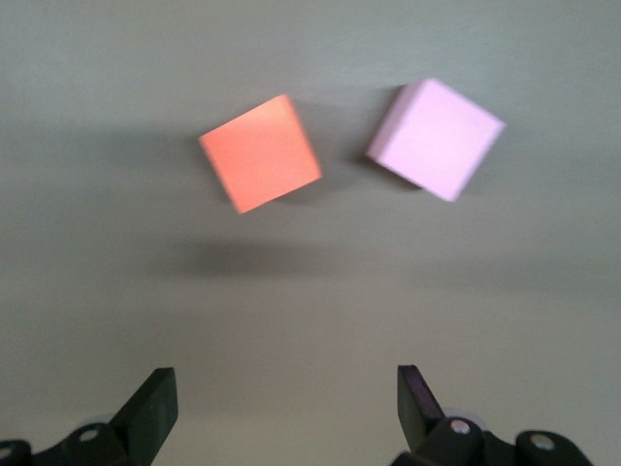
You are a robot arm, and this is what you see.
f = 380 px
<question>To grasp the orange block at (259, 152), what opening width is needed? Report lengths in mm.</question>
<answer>64 millimeters</answer>
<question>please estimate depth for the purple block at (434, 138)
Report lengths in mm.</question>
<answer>245 millimeters</answer>
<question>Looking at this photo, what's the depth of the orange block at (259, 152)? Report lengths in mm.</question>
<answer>247 millimeters</answer>
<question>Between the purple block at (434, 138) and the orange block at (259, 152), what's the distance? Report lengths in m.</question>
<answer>0.115 meters</answer>
